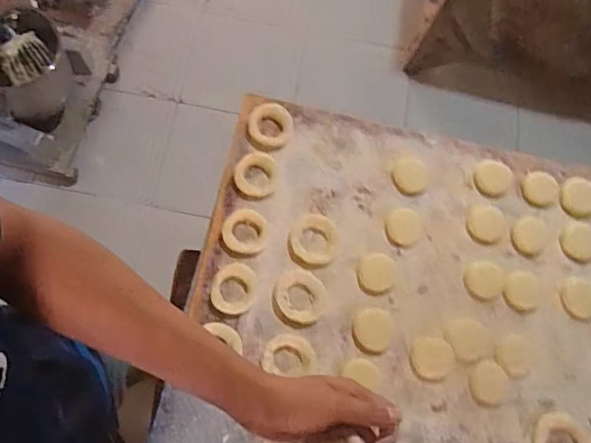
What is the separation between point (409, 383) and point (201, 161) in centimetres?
118.1

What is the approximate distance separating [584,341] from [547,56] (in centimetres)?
146.7

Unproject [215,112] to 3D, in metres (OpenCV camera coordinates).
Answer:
(-0.282, -0.380, 1.758)

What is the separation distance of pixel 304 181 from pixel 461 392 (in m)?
0.337

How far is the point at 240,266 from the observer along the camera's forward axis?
666mm

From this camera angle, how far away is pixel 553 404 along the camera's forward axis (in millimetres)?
667

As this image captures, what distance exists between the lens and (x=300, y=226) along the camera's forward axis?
694 millimetres

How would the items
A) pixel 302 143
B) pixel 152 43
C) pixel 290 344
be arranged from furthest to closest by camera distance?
1. pixel 152 43
2. pixel 302 143
3. pixel 290 344

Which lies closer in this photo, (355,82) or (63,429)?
(63,429)

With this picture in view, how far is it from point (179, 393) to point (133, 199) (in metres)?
1.141

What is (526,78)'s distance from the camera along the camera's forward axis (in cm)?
189.3

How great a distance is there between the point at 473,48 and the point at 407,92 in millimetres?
265

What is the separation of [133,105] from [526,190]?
1390 millimetres

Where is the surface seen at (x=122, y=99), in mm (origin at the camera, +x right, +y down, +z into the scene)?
(-609, -428, 1739)

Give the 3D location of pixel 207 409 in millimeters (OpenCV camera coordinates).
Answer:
(-108, 230, 610)

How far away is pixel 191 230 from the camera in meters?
1.618

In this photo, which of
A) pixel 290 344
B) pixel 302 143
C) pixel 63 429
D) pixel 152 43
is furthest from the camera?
pixel 152 43

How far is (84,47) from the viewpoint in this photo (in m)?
1.673

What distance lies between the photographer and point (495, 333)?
2.256 ft

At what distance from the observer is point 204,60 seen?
1802mm

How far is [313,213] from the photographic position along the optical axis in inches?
27.68

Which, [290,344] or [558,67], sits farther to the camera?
[558,67]

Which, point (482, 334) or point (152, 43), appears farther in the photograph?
point (152, 43)
